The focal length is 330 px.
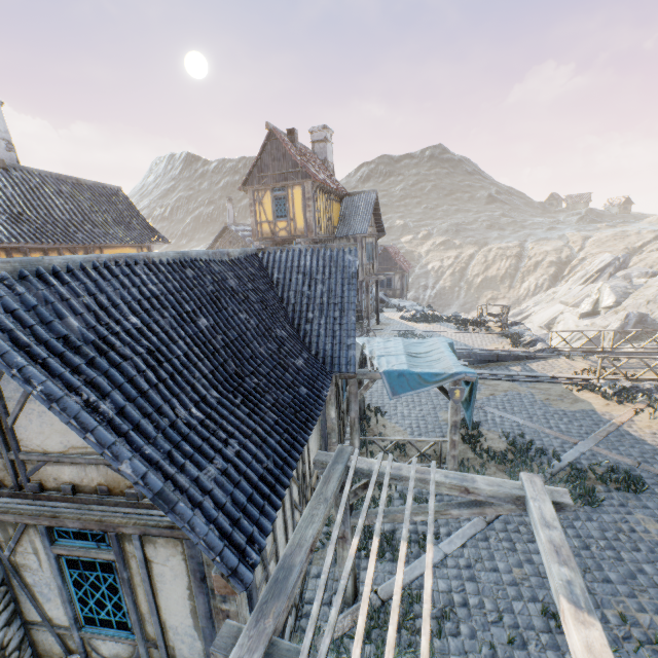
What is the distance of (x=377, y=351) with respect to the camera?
10.4m

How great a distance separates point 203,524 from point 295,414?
8.62ft

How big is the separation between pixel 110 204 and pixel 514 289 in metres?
61.0

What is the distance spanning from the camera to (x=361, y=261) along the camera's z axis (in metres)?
22.8

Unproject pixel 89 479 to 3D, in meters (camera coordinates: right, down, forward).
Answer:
(-2.98, 1.88, 4.11)

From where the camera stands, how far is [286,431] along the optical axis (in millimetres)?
5086

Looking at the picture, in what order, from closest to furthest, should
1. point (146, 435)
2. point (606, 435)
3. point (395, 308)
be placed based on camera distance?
point (146, 435) < point (606, 435) < point (395, 308)

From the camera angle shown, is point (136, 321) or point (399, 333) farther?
point (399, 333)

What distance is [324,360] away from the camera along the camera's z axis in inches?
322

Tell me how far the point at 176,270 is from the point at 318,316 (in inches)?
153

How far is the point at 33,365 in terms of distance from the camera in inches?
117

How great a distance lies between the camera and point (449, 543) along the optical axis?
716cm

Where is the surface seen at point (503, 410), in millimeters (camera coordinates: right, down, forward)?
(6650, 3119, 12555)

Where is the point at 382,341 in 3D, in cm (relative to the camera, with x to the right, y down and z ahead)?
(185, 44, 1129)

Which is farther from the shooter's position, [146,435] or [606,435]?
[606,435]

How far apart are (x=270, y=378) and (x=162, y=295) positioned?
2.22 meters

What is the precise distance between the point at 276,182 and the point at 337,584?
18.8 metres

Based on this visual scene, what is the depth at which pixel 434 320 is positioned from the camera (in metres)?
26.3

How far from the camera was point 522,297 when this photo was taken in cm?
5600

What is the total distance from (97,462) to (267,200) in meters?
18.0

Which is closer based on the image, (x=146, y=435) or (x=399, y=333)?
(x=146, y=435)

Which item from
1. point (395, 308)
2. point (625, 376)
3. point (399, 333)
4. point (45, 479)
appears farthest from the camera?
point (395, 308)

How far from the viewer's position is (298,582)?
3531 mm
